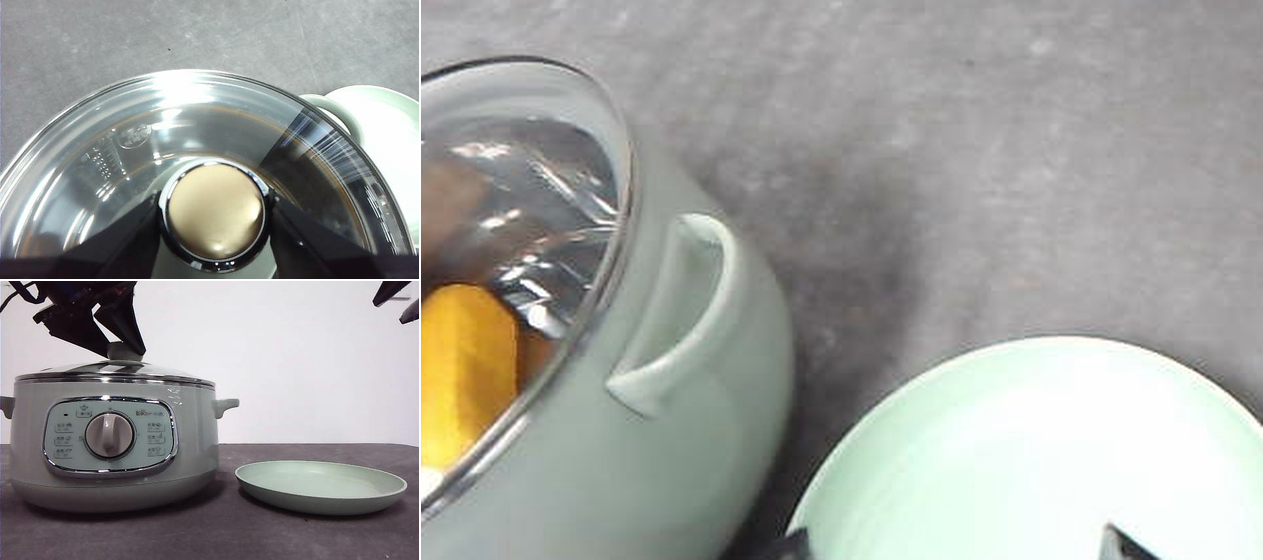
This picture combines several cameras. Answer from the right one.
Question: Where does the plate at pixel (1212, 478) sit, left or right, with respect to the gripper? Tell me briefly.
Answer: I'm going with right.

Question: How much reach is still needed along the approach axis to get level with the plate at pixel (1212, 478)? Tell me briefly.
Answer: 7.4 inches more.

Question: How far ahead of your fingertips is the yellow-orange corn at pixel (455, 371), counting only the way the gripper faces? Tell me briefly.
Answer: About 9.9 inches along the axis.

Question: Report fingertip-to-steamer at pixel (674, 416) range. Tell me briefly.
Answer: The steamer at pixel (674, 416) is 8.9 inches away.

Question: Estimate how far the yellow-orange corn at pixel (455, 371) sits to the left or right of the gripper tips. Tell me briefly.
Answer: Maybe 8.3 inches to the left.

